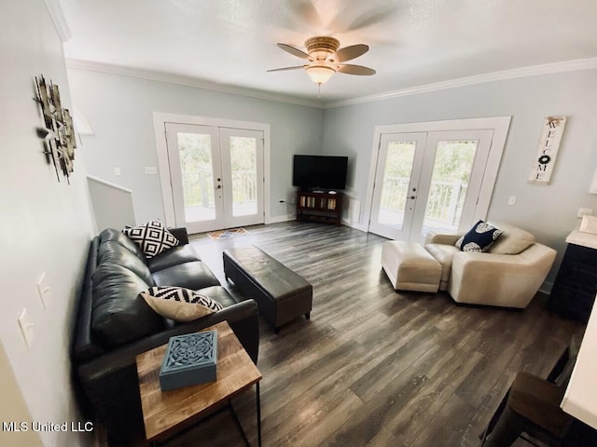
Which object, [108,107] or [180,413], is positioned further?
[108,107]

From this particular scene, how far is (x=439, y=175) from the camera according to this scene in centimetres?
377

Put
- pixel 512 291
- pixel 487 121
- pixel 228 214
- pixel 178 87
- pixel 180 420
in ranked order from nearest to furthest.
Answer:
pixel 180 420 < pixel 512 291 < pixel 487 121 < pixel 178 87 < pixel 228 214

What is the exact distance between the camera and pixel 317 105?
17.7ft

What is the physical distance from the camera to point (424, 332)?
7.38 feet

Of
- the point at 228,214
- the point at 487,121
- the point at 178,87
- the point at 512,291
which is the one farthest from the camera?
the point at 228,214

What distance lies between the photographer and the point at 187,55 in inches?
113

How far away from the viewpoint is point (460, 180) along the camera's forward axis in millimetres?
3561

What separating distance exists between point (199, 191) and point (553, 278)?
5284 millimetres

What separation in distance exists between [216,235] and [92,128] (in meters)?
2.37

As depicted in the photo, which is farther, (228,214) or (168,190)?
(228,214)

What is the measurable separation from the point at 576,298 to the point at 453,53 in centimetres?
275

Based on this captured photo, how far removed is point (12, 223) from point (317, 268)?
293 centimetres

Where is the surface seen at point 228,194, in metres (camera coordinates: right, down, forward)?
(-1.37, -0.57, 4.77)

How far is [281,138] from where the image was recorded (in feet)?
16.9

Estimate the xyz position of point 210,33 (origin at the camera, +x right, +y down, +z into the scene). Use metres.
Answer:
(-0.83, -1.78, 2.29)

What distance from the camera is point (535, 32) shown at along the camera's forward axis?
2.03 metres

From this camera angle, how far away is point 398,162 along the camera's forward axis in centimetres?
431

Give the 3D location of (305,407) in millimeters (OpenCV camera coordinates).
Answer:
(45, 1179, 1563)

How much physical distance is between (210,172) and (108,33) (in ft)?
7.55

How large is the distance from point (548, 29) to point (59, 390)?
12.7 ft

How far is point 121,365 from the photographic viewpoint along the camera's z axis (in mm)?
1103
